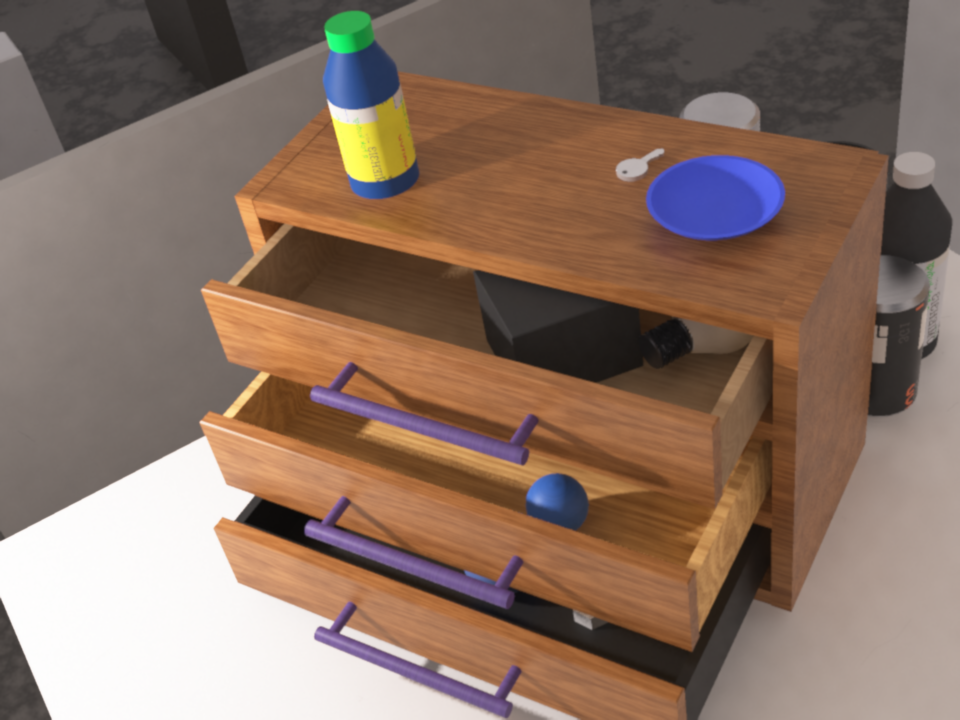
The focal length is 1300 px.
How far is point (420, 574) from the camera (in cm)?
83.1
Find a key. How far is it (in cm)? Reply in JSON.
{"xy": [637, 166], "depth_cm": 87.6}
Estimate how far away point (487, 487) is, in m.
0.92
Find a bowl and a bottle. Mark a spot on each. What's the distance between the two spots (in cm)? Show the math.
Bowl: at (715, 197), depth: about 83.9 cm
Bottle: at (368, 109), depth: about 85.0 cm
Gap across the image: about 23.3 cm
Depth gap = 85.0 - 83.9 = 1.1 cm
Straight-line distance = sqrt(gap across the image^2 + depth gap^2) = sqrt(23.3^2 + 1.1^2) = 23.3 cm
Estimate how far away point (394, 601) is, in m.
0.90
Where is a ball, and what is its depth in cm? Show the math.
Position in the image: (558, 501)
Edge pixels: (530, 489), (588, 508)
Span in pixels = sqrt((588 - 530)^2 + (508 - 489)^2) = 61 px
True span: about 4.0 cm
Depth = focal length * true span / span in pixels = 1300 * 4.0 / 61 = 85.2 cm
